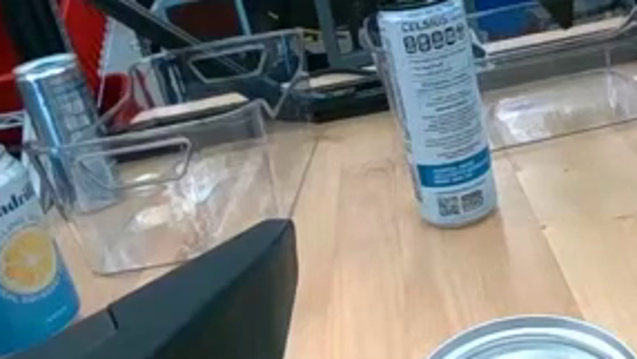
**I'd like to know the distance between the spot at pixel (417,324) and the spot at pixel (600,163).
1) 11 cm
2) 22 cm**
2) 22 cm

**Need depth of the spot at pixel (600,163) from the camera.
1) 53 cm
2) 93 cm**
1) 53 cm

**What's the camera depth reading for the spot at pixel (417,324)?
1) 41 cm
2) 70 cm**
1) 41 cm

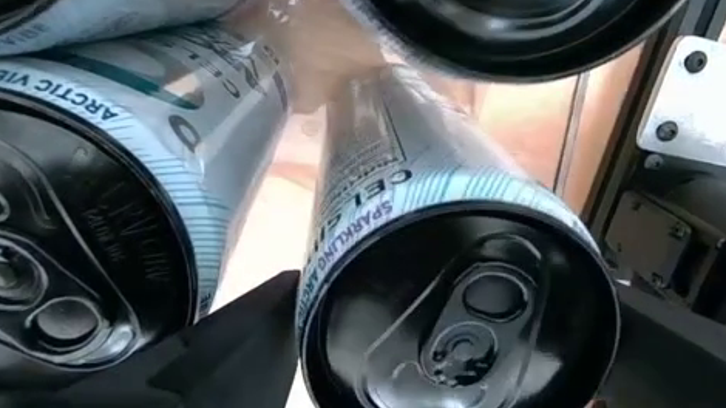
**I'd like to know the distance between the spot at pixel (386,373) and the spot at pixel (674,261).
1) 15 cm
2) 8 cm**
1) 15 cm

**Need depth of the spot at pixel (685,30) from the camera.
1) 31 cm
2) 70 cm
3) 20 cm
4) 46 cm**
3) 20 cm

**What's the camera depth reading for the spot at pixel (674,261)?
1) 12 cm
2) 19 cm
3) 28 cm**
2) 19 cm

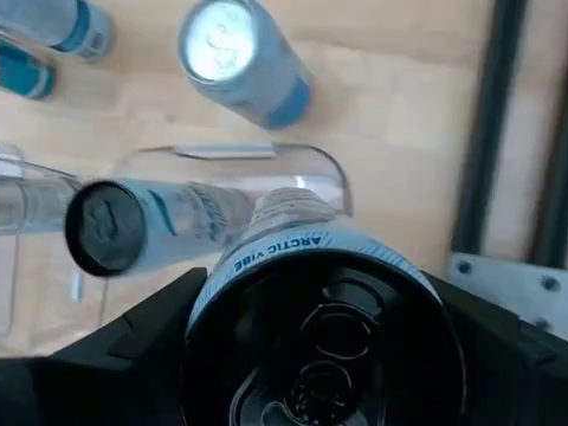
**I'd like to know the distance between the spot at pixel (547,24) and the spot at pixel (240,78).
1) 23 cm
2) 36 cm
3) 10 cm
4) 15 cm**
1) 23 cm

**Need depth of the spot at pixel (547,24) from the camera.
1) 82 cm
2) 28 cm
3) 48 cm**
2) 28 cm

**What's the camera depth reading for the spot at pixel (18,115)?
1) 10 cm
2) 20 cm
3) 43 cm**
3) 43 cm

